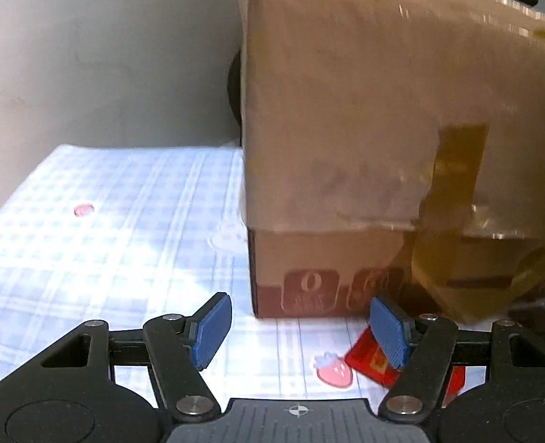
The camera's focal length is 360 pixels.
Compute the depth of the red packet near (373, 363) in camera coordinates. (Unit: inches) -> 8.2 in.
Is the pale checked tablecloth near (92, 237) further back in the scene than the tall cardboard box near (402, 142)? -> Yep.
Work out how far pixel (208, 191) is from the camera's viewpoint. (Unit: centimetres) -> 37.2 cm.
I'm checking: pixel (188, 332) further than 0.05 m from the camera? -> Yep.
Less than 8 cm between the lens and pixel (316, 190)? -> Nope.
